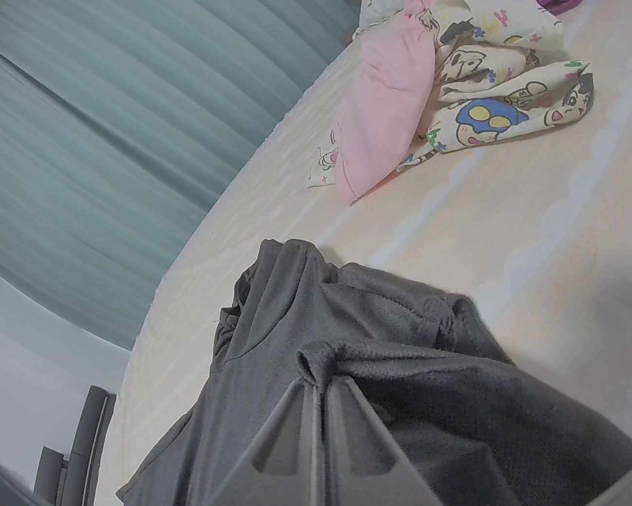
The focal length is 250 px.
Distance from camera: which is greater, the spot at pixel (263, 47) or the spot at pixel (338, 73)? the spot at pixel (263, 47)
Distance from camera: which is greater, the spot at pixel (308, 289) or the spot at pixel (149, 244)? the spot at pixel (149, 244)
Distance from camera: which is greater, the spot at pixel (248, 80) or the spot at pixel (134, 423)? the spot at pixel (248, 80)
